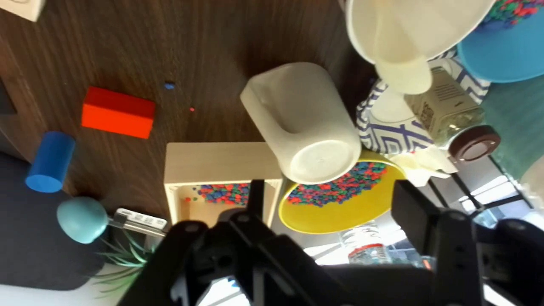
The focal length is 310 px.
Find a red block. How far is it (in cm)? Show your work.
Pixel: (117, 113)
Edges: (114, 132), (122, 94)
Size in pixels = √((122 − 114)² + (132 − 94)²) = 39 px
Actual size ≈ 4.0 cm
Distance from the camera = focal length × actual size ÷ size in pixels = 310 × 4.0 ÷ 39 = 31.8 cm
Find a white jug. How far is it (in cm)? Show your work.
Pixel: (291, 101)
Edges: (276, 68), (330, 180)
Size in pixels = √((330 − 276)² + (180 − 68)²) = 124 px
Actual size ≈ 12.7 cm
Distance from the camera = focal length × actual size ÷ size in pixels = 310 × 12.7 ÷ 124 = 31.8 cm
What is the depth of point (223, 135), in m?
0.394
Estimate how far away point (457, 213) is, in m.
0.124
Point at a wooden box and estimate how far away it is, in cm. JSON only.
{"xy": [202, 162], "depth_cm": 37.3}
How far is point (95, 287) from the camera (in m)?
1.299
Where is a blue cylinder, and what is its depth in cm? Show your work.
Pixel: (44, 181)
Edges: (40, 191), (63, 133)
Size in pixels = √((63 − 40)² + (191 − 133)²) = 62 px
Actual size ≈ 6.7 cm
Distance from the camera = focal length × actual size ÷ size in pixels = 310 × 6.7 ÷ 62 = 33.5 cm
